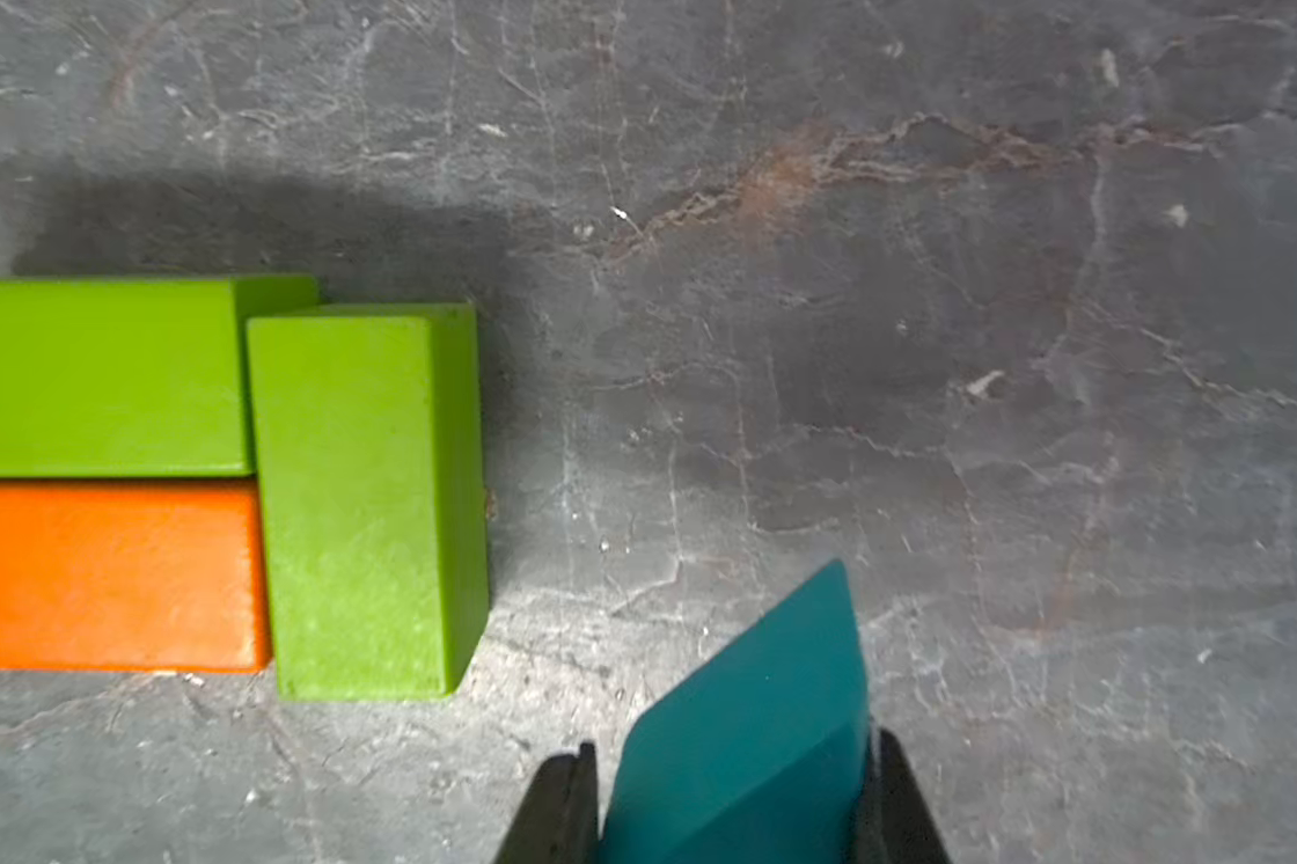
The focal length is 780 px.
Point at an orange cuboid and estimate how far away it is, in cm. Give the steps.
Pixel: (48, 576)
Edges: (79, 481), (79, 668)
Size in pixels = 668 - 481 = 187 px
Real size ≈ 3.1 cm
Depth = focal length * real size / size in pixels = 780 * 3.1 / 187 = 12.9 cm
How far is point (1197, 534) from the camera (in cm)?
16.5
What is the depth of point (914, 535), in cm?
16.4
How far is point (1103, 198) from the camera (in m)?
0.16
